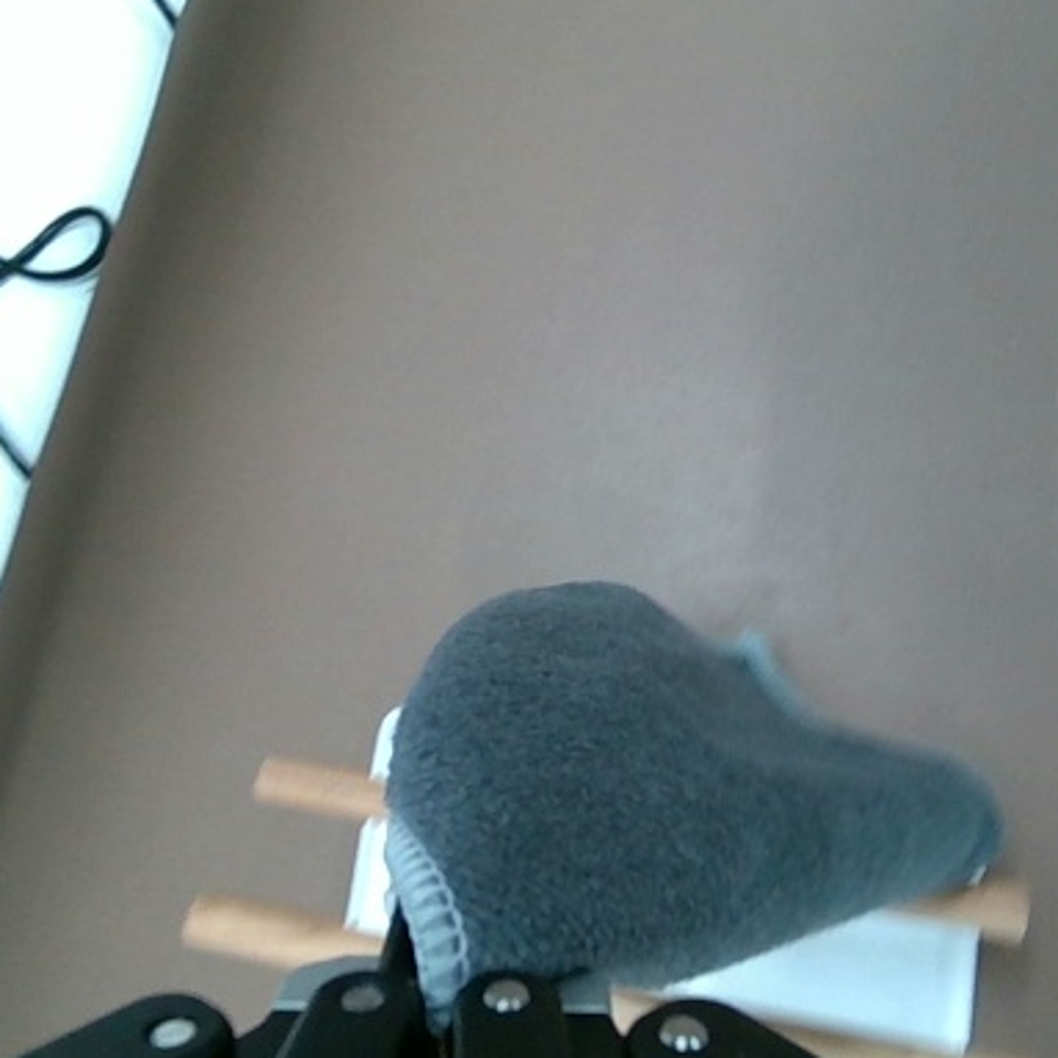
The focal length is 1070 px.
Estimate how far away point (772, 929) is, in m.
0.174
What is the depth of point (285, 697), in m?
0.467
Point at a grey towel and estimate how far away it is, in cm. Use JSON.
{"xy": [625, 802], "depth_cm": 15.2}
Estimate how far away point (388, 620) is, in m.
0.462
